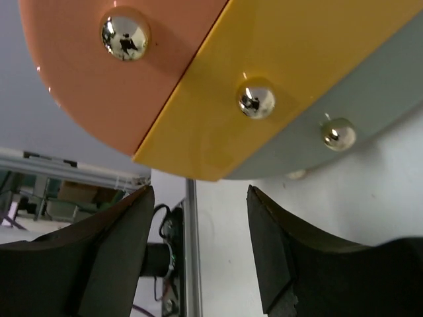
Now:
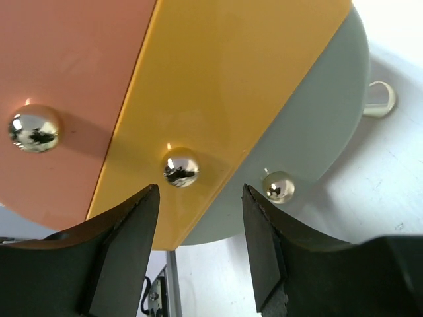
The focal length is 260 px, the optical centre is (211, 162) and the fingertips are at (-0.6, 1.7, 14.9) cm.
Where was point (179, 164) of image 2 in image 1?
[256, 95]
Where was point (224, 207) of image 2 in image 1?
[276, 148]
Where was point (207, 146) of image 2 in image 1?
[284, 81]
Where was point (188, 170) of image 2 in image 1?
[266, 101]
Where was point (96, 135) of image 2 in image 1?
[179, 50]
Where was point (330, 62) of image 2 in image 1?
out of view
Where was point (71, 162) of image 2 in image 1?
[147, 77]
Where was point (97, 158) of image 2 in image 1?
[172, 76]
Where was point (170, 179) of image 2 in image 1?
[245, 108]
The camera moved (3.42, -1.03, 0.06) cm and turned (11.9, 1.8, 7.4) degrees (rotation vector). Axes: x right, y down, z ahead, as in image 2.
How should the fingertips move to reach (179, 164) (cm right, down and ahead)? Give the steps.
In image 1: (256, 95)
Lens distortion: small
With the camera's turn undone = (256, 95) rotated by (-11.9, -1.8, -7.4) degrees = (241, 146)
Parallax in x = 241 − 179 = 62 px
Pixels from centre = 241 − 211 = 30 px
Depth = (focal length × move right − pixels from centre × move ahead) / parallax = (260 × 3.42 − 30 × 0.06) / 62 = (889.2 − 1.8) / 62 = 887.4 / 62 = 14.3 cm
Right of the camera = (x − centre x) × depth / focal length = (179 − 211) × 14.3 / 260 = -1.8 cm
Down from the camera = (y − centre y) × depth / focal length = (164 − 162) × 14.3 / 260 = 0.1 cm
Offset = (right, down, depth) − fingertips = (-1.8, 0.1, 14.3) − (-0.6, 1.7, 14.9) = (-1.2, -1.6, -0.6) cm
If I closed now, would that point be between the fingertips? maybe
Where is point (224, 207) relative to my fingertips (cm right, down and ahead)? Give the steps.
In image 1: (276, 148)
Lens distortion: small
With the camera's turn undone = (276, 148) rotated by (-11.9, -1.8, -7.4) degrees = (269, 194)
Parallax in x = 269 − 224 = 45 px
Pixels from centre = 269 − 211 = 58 px
Depth = (focal length × move right − pixels from centre × move ahead) / parallax = (260 × 3.42 − 58 × 0.06) / 45 = (889.2 − 3.48) / 45 = 885.72 / 45 = 19.7 cm
Right of the camera = (x − centre x) × depth / focal length = (224 − 211) × 19.7 / 260 = 1.0 cm
Down from the camera = (y − centre y) × depth / focal length = (207 − 162) × 19.7 / 260 = 3.4 cm
Offset = (right, down, depth) − fingertips = (1.0, 3.4, 19.7) − (-0.6, 1.7, 14.9) = (1.6, 1.7, 4.8) cm
If I closed now, would that point be between the fingertips? no
